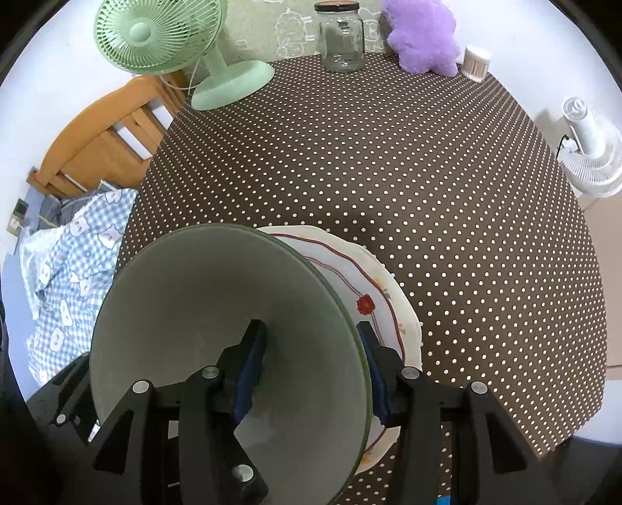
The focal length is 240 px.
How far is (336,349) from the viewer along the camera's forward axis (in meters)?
0.07

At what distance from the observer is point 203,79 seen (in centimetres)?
37.8

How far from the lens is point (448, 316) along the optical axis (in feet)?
0.58

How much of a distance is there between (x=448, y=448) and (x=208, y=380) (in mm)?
210

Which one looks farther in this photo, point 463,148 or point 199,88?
point 199,88

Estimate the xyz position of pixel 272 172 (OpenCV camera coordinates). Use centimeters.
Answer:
(-4.1, -10.5, 25.2)

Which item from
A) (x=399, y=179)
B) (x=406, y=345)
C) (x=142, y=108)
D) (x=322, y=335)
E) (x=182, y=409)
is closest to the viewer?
(x=182, y=409)

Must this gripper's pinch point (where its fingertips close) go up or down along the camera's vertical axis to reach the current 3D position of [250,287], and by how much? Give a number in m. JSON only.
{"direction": "up", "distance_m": 0.028}

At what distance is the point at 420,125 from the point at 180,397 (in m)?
0.35

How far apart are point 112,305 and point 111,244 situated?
2.251 ft

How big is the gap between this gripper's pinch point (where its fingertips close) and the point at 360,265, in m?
0.06

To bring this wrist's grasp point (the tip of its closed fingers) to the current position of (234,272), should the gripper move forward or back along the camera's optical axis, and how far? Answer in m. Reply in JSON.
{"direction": "back", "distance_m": 0.033}

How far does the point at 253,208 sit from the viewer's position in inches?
9.43

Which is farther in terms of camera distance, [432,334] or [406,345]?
[432,334]

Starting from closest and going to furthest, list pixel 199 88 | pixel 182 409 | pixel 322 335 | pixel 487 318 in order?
pixel 182 409 → pixel 322 335 → pixel 487 318 → pixel 199 88

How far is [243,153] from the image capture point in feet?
0.89

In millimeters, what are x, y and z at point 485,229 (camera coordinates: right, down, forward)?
(179, -37, 193)

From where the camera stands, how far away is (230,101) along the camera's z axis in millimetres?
321

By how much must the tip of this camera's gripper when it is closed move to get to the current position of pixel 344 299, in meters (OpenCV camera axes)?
(0.022, -0.015, 0.021)

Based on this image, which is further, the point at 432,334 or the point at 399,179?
the point at 399,179

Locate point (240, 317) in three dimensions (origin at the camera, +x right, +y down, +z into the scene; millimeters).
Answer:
(-32, 24, 107)

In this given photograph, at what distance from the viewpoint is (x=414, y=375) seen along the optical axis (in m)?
0.07

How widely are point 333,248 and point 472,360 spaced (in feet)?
0.51

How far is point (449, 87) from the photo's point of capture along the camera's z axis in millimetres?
273

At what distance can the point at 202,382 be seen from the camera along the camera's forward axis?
0.222ft

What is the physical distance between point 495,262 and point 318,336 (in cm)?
20.8

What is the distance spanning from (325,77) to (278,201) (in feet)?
0.89
